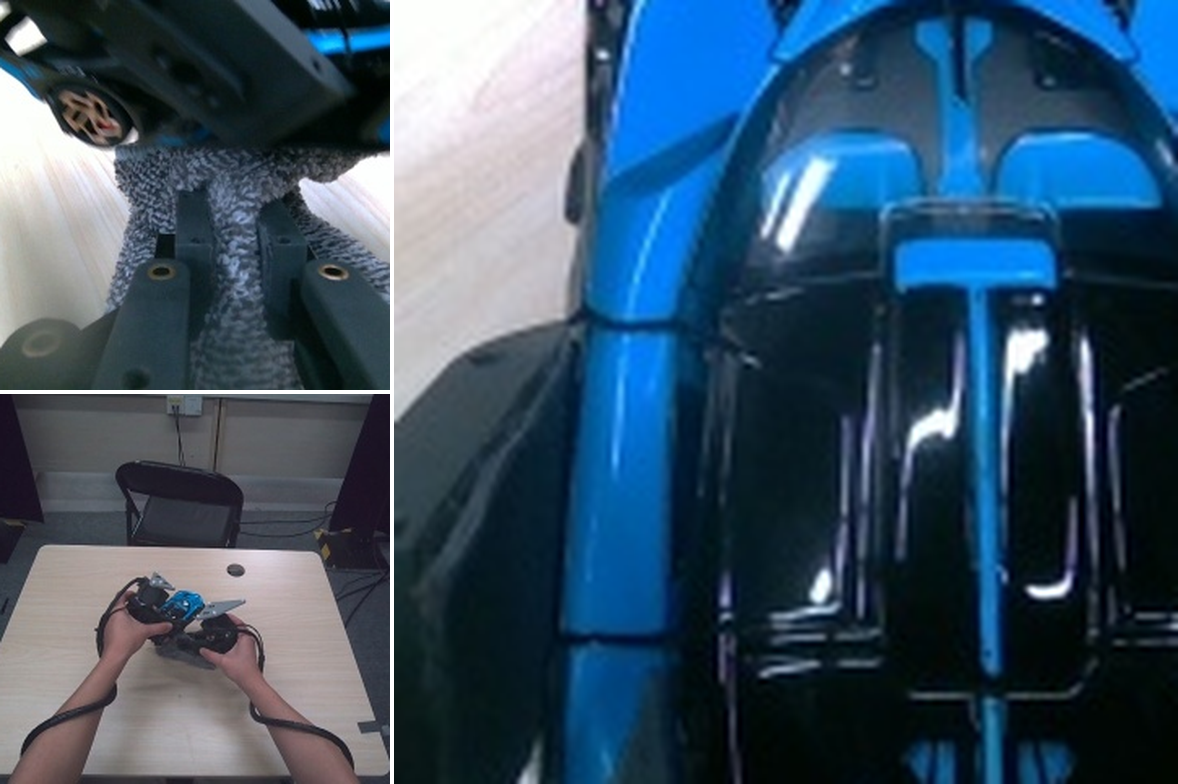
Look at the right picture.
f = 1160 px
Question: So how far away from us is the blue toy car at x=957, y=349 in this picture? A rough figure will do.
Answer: Approximately 8 centimetres.

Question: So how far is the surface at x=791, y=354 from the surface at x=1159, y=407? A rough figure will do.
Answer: Approximately 3 centimetres.

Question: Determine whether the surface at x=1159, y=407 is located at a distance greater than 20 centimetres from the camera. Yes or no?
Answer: No.

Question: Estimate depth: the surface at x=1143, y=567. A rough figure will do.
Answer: Approximately 8 centimetres.

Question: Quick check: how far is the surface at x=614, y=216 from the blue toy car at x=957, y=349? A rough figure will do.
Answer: Approximately 3 centimetres.

